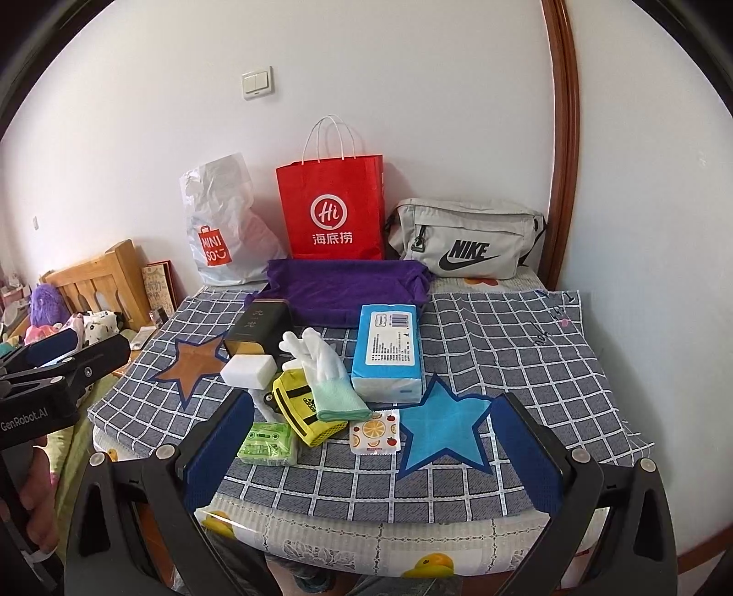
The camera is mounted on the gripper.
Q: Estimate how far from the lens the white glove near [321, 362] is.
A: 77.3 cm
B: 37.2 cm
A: B
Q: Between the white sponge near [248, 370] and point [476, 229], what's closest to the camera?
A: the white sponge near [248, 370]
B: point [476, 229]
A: A
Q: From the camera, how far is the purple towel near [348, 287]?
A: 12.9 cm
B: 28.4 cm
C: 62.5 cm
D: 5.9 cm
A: C
